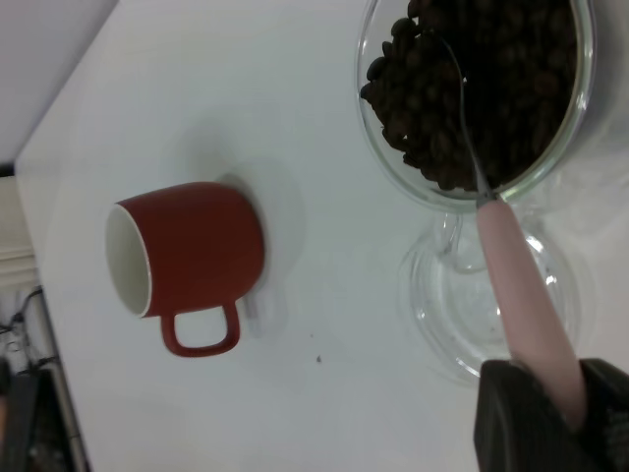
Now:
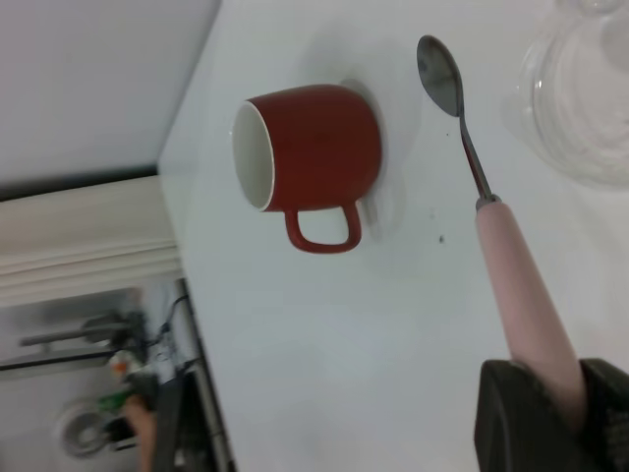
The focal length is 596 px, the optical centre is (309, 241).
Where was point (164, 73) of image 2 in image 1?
[26, 88]
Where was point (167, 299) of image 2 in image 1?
[21, 292]
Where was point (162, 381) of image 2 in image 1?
[14, 370]
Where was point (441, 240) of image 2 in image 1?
[318, 360]
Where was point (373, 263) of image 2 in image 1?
[250, 354]
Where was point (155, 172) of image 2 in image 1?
[12, 172]
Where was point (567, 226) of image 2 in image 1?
[434, 393]
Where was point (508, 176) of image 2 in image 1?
[384, 329]
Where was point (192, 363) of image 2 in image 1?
[47, 361]
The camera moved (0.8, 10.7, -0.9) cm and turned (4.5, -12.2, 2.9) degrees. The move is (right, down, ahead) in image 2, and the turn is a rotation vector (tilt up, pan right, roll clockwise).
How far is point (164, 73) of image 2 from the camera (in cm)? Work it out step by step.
In image 1: (26, 88)
Lens distortion: small
Corrected for the turn = (26, 88) rotated by (-4.5, 12.2, -2.9) degrees = (167, 156)
Disparity in y = 156 - 73 = 83 px
Pixels from centre = 156 - 241 = -85 px
Depth = (focal length * move down - pixels from centre * move ahead) / disparity = (596 * 10.7 - (-85) * (-0.9)) / 83 = (6377.2 - 76.5) / 83 = 6300.7 / 83 = 75.9 cm
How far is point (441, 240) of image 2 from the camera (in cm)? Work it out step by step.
In image 1: (318, 360)
Lens distortion: small
Corrected for the turn = (318, 360) rotated by (-4.5, 12.2, -2.9) degrees = (456, 410)
Disparity in y = 410 - 240 = 170 px
Pixels from centre = 410 - 241 = 169 px
Depth = (focal length * move down - pixels from centre * move ahead) / disparity = (596 * 10.7 - 169 * (-0.9)) / 170 = (6377.2 - (-152.1)) / 170 = 6529.3 / 170 = 38.4 cm
